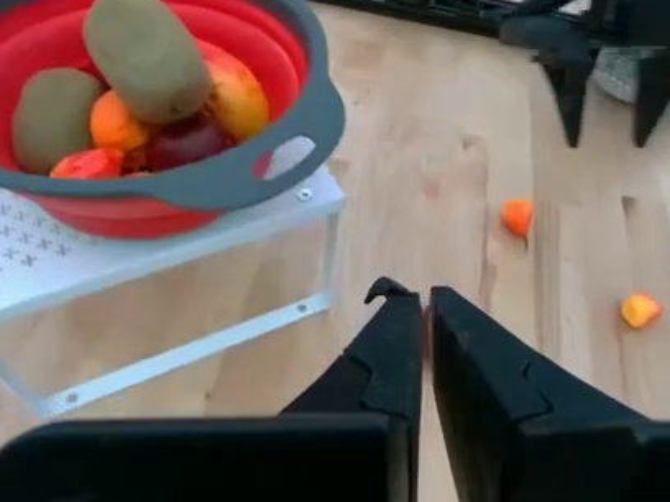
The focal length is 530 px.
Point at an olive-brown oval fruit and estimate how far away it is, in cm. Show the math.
Position in the image: (140, 41)
Opposite edges: (108, 83), (184, 26)
Size in pixels = sqrt((184 - 108)^2 + (83 - 26)^2) = 95 px
Actual size ≈ 4.5 cm
Distance from the camera = focal length * actual size / size in pixels = 530 * 4.5 / 95 = 25.1 cm
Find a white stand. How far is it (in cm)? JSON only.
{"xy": [12, 263], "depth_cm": 26.9}
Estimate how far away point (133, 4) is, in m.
0.249
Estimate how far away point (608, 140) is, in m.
0.604
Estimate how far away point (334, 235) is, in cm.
35.7
